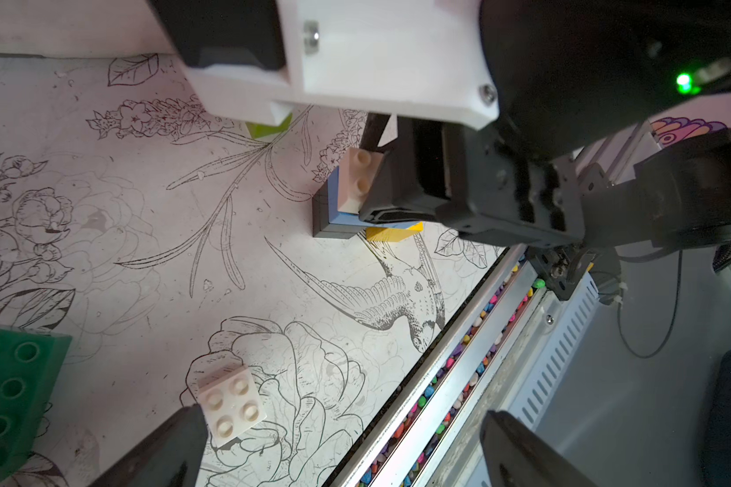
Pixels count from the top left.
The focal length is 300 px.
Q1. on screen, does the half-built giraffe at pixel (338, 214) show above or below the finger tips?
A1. above

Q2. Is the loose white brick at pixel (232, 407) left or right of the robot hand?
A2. left

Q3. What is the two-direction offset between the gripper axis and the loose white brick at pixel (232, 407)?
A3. left by 68 mm, down by 68 mm

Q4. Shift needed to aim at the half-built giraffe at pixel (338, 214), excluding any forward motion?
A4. left by 5 mm, up by 29 mm

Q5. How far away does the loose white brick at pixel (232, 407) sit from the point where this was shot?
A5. approx. 180 mm

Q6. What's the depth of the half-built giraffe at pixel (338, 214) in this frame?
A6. approx. 183 mm

